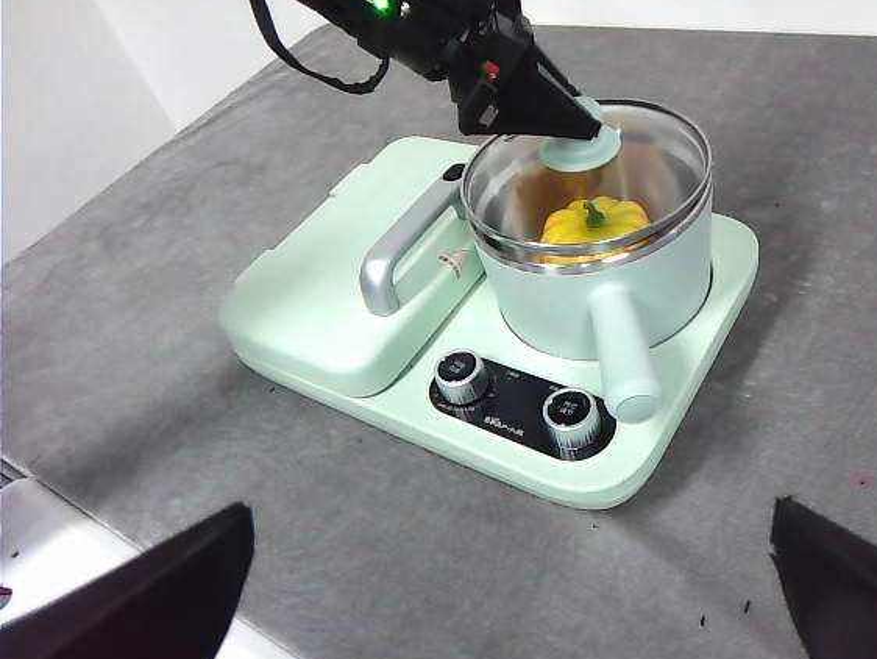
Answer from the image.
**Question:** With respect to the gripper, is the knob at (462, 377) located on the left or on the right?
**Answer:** left

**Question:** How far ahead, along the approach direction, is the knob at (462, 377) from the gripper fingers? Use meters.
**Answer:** 0.318 meters

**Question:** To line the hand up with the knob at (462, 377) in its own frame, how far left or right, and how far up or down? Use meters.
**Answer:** left: 0.032 meters, down: 0.107 meters

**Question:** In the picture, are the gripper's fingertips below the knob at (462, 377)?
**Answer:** yes

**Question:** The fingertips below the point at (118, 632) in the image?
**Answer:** no

